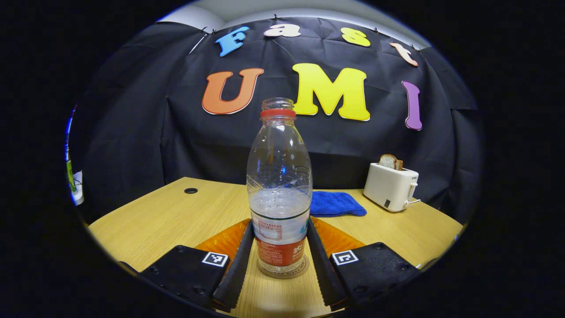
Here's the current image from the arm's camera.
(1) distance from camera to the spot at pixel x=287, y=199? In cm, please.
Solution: 10.4 centimeters
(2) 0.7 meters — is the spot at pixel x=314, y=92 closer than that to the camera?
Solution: yes
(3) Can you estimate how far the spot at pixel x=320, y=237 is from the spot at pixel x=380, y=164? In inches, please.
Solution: 19.3 inches
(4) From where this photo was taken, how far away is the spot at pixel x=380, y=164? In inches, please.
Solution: 17.5 inches
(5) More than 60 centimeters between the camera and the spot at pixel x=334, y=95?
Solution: no
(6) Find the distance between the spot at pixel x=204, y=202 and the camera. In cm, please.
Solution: 35.2 centimeters
